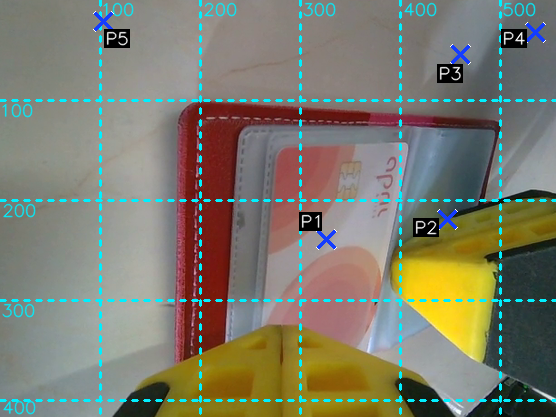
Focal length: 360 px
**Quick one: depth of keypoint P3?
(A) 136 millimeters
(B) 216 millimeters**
A

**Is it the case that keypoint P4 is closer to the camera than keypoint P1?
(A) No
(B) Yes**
A

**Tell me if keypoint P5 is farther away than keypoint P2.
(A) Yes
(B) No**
B

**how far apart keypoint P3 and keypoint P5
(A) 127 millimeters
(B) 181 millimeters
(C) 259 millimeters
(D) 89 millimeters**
A

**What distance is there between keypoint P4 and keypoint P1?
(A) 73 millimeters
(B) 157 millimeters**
B

